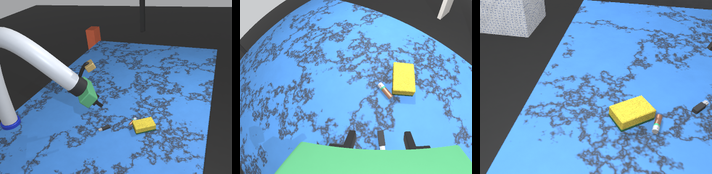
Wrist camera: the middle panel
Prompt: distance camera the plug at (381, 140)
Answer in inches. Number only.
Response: 10.4

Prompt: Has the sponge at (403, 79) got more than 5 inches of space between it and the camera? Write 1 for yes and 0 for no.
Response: 1

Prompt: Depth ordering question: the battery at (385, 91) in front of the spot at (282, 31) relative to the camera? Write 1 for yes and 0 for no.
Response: 1

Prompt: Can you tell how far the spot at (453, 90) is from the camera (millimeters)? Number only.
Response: 292

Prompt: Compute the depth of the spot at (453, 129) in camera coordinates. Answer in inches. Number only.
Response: 9.6

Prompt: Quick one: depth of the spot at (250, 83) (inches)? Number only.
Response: 18.3

